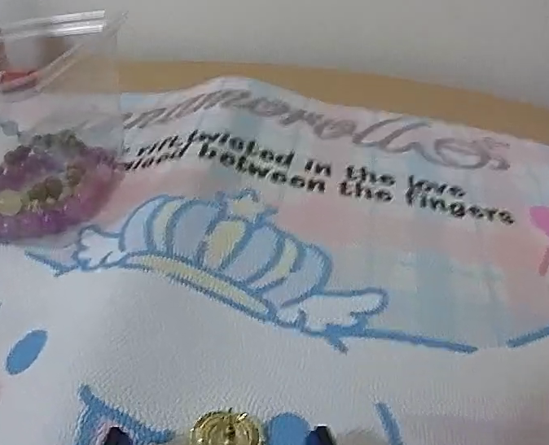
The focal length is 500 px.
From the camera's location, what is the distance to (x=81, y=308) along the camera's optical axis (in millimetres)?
159

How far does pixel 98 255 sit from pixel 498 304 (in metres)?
0.150

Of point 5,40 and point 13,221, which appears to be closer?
point 13,221

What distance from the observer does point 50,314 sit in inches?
6.27

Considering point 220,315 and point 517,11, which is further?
point 517,11

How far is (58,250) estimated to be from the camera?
19.0 centimetres

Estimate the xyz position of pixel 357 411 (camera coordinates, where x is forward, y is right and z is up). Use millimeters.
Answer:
(135, 25, -53)

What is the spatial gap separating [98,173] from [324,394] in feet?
0.463

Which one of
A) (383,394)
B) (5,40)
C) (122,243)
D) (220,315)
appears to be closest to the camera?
(383,394)

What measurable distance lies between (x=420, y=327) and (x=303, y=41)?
275mm

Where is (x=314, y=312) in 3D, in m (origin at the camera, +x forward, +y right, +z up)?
(0.166, 0.013, -0.030)

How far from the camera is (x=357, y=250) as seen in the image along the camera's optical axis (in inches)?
7.57

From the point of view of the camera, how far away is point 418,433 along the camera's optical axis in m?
0.129

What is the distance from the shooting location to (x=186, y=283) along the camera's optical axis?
16.8 centimetres

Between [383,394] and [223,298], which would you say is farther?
[223,298]

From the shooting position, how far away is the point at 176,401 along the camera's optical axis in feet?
0.439

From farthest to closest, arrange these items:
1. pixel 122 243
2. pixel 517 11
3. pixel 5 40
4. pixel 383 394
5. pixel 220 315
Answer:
pixel 517 11 → pixel 5 40 → pixel 122 243 → pixel 220 315 → pixel 383 394

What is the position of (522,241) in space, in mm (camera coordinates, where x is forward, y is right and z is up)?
(201, 109, -4)

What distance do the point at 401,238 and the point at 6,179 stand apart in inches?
6.28

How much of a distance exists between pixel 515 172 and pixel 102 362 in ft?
0.723

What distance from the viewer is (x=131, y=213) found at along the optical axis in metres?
0.199

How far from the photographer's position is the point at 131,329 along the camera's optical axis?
0.493 ft

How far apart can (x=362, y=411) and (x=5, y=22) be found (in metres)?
0.444
